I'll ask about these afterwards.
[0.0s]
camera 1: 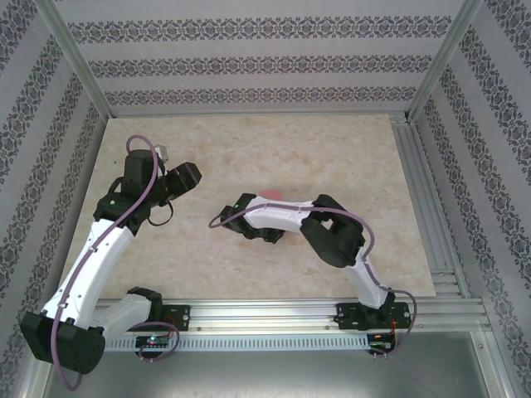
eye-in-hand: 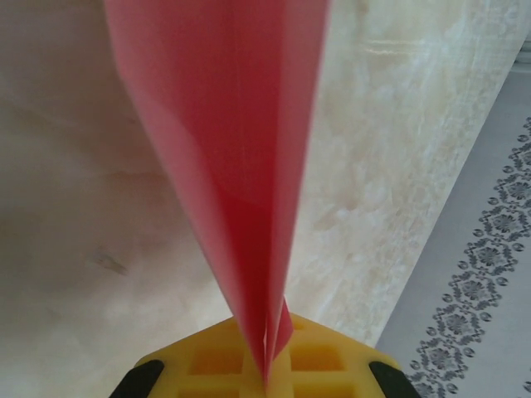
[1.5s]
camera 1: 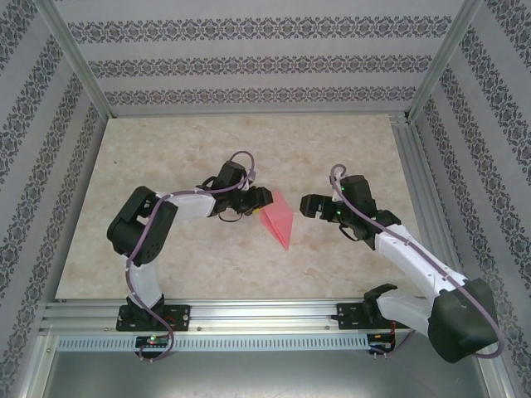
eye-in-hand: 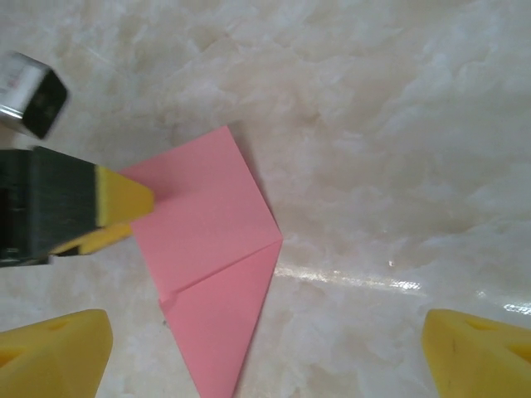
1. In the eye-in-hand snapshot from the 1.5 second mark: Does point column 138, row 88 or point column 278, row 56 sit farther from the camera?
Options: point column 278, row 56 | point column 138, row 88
point column 138, row 88
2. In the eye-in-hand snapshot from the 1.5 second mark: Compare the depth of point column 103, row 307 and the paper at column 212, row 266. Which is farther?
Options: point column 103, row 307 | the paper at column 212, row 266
point column 103, row 307
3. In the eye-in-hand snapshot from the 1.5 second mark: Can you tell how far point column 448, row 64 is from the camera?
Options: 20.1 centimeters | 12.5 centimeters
20.1 centimeters
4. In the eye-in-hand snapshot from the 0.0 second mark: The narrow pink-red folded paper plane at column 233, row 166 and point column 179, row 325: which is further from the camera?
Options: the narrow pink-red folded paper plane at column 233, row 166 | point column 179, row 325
point column 179, row 325
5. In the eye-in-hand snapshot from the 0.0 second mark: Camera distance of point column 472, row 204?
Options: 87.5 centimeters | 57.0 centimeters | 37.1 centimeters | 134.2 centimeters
57.0 centimeters
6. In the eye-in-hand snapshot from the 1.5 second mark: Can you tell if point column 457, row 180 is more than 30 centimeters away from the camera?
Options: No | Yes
No
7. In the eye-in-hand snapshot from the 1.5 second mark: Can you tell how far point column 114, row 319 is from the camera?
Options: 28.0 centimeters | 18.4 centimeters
28.0 centimeters
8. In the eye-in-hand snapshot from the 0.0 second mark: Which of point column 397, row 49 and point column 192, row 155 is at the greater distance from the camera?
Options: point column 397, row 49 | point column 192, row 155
point column 397, row 49
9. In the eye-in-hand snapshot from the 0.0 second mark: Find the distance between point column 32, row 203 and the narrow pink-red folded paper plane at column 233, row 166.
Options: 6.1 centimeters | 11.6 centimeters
6.1 centimeters
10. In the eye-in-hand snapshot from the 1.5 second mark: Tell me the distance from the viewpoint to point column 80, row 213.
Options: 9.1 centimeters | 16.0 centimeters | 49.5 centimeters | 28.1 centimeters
16.0 centimeters
